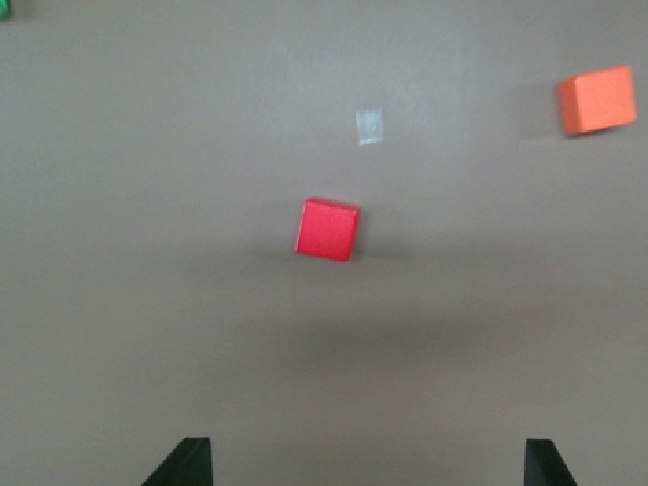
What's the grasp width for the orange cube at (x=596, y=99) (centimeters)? about 6.4cm
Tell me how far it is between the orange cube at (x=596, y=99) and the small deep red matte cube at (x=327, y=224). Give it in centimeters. about 26.4cm
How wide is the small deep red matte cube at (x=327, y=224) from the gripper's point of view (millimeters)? about 50mm
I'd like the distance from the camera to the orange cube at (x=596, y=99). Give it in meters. about 0.471m
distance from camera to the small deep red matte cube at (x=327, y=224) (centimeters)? about 47.6cm
